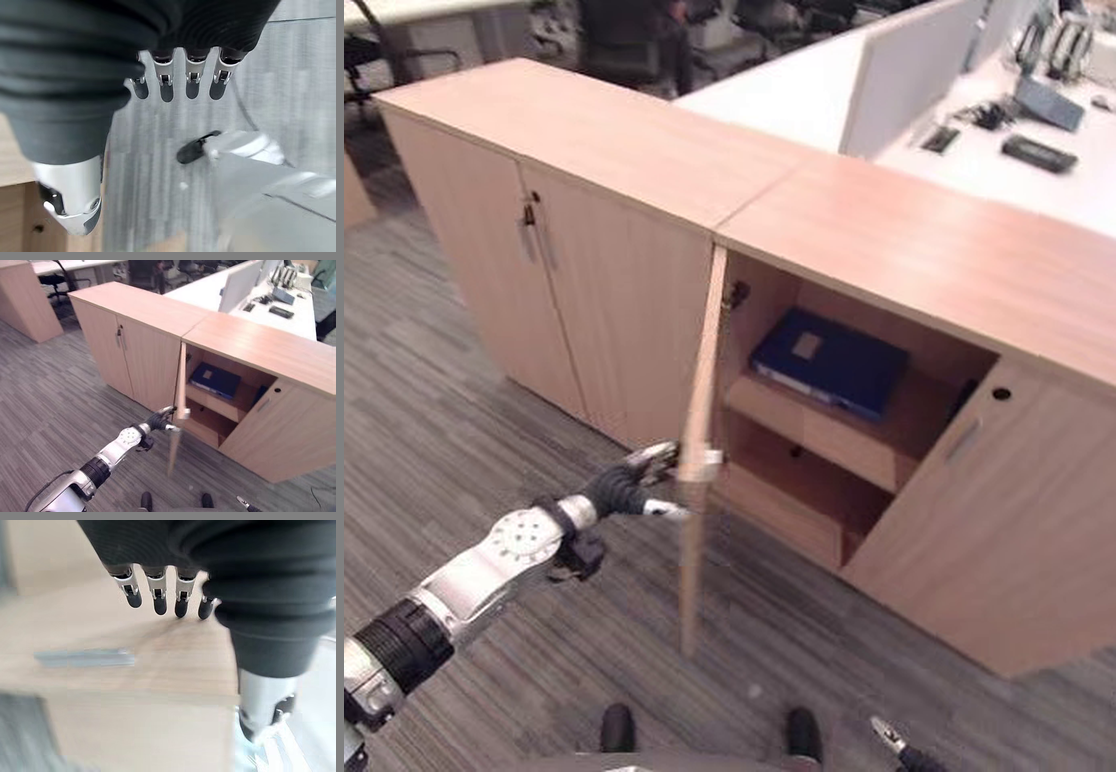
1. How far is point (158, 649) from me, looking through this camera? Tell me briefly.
0.144m from the camera.
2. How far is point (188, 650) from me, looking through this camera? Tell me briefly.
0.136m from the camera.
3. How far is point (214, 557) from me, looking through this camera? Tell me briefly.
0.053m from the camera.
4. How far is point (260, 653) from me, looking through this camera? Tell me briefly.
0.079m from the camera.
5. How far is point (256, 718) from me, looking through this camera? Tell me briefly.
0.107m from the camera.
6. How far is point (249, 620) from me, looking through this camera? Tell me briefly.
0.088m from the camera.
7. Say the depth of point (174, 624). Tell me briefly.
The depth is 0.171m.
